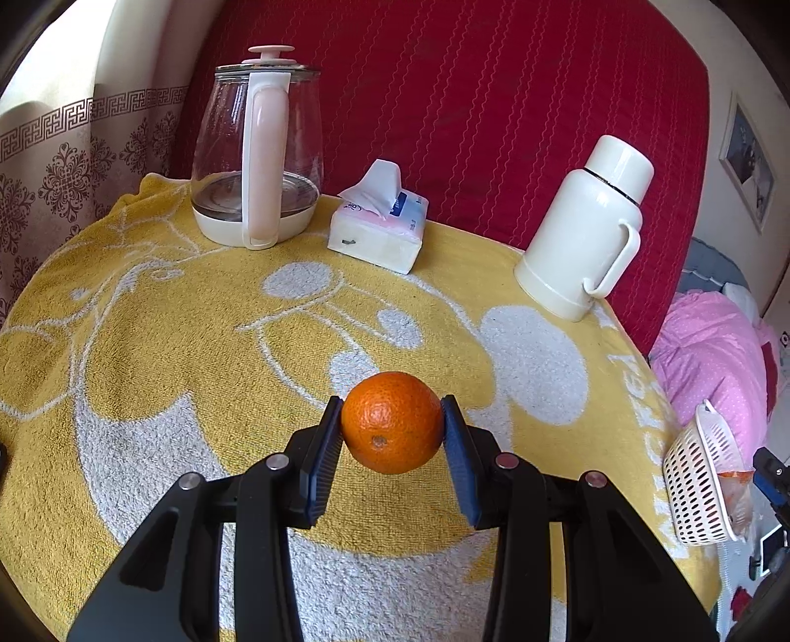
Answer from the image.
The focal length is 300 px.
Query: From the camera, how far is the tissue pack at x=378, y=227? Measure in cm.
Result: 28.6
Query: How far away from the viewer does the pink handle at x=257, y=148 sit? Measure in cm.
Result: 17.3
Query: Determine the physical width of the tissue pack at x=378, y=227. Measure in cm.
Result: 9.2
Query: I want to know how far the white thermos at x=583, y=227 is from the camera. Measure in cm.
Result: 29.2
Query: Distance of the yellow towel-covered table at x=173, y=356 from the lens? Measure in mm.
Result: 164
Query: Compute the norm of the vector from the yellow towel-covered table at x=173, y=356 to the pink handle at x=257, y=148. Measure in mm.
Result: 154
